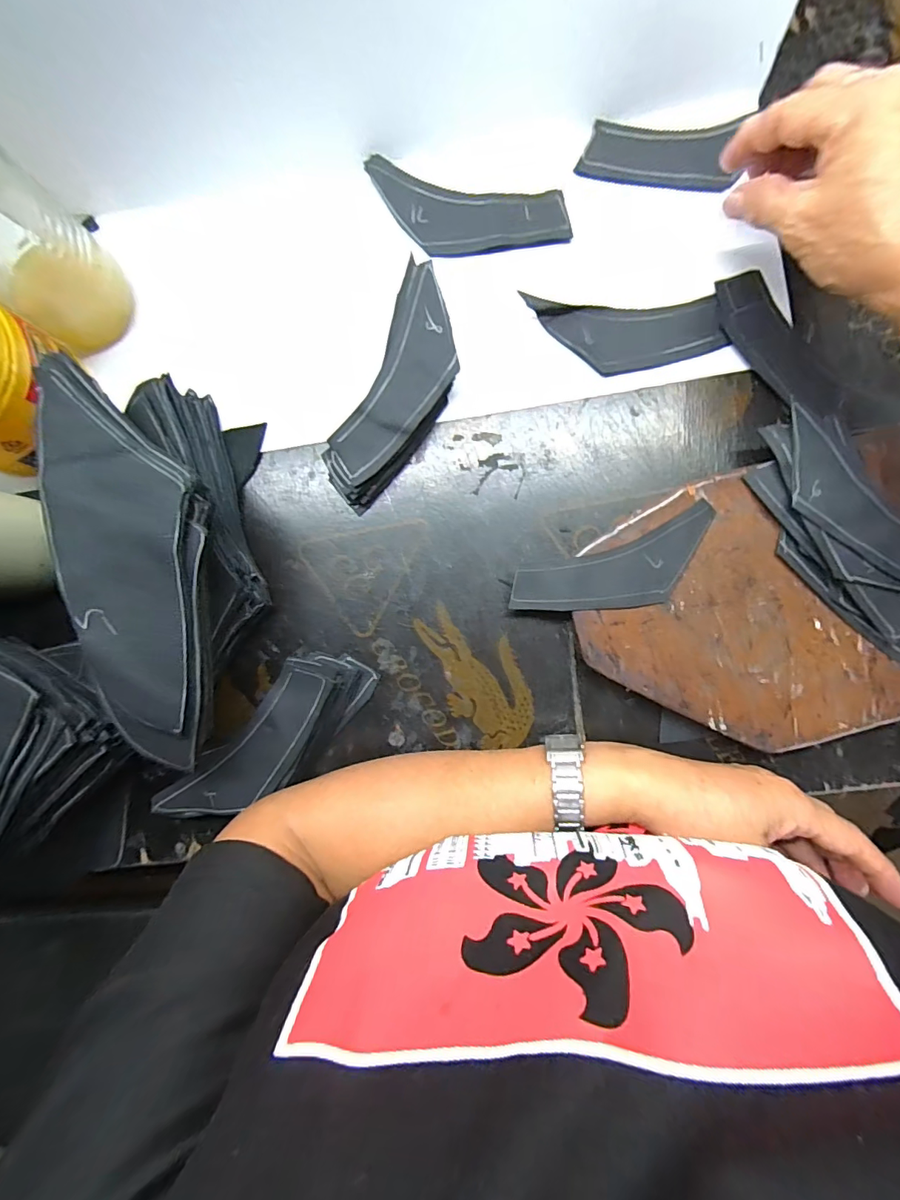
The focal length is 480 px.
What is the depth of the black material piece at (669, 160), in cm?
31.0
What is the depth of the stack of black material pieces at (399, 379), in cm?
31.1
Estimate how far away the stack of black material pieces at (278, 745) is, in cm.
32.2
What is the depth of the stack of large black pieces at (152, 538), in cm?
28.4
